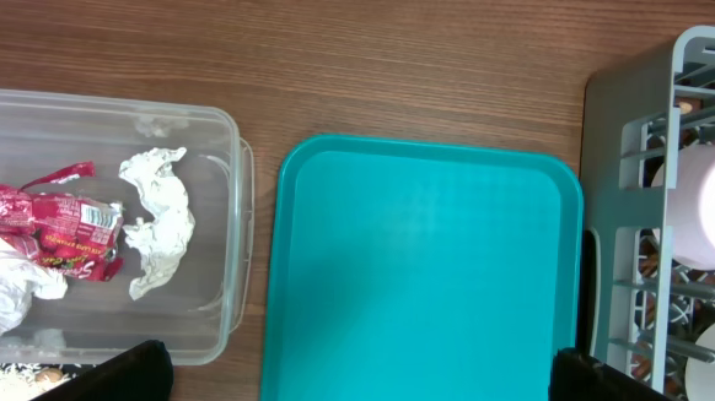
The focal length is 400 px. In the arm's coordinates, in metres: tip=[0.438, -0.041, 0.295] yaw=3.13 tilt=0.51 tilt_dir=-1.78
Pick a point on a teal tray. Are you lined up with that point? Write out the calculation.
Teal tray: at (425, 252)
Where the gripper would land: (328, 269)
Gap right in the image ≈ 0.097 m
Gap up in the image ≈ 0.018 m
Image right, in the arm's axes = (cos(yaw), sin(yaw)) = (cos(3.13), sin(3.13)) = (-1.000, 0.012)
Image up, in the arm's axes = (-sin(yaw), cos(yaw)) = (-0.012, -1.000)
Move = gap right · image right + gap up · image up = 0.097 · (-1.000, 0.012) + 0.018 · (-0.012, -1.000) = (-0.097, -0.017) m
Goal = tip + move = (0.438, -0.041) + (-0.097, -0.017) = (0.341, -0.058) m
Length of the move = √((-0.097)² + (-0.017)²) = 0.098 m
Lined up (within 0.02 m)? 0.098 ≥ 0.02, so no
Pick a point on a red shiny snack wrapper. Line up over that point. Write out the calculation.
Red shiny snack wrapper: at (59, 227)
Where the gripper would land: (328, 269)
Gap right in the image ≈ -0.237 m
Gap up in the image ≈ 0.037 m
Image right, in the arm's axes = (cos(yaw), sin(yaw)) = (cos(3.13), sin(3.13)) = (-1.000, 0.012)
Image up, in the arm's axes = (-sin(yaw), cos(yaw)) = (-0.012, -1.000)
Move = gap right · image right + gap up · image up = -0.237 · (-1.000, 0.012) + 0.037 · (-0.012, -1.000) = (0.237, -0.040) m
Goal = tip + move = (0.438, -0.041) + (0.237, -0.040) = (0.675, -0.081) m
Length of the move = √(0.237² + (-0.040)²) = 0.240 m
Lined up already (within 0.02 m)? 0.240 ≥ 0.02, so no
